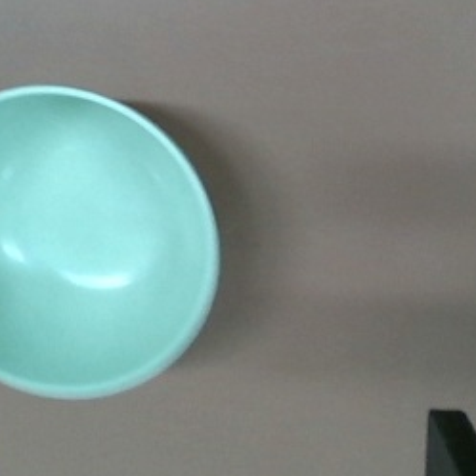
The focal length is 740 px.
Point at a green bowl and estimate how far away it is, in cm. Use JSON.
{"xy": [58, 234], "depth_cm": 36.1}
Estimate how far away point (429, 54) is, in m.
0.333
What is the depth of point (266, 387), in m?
0.373
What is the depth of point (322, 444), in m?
0.376
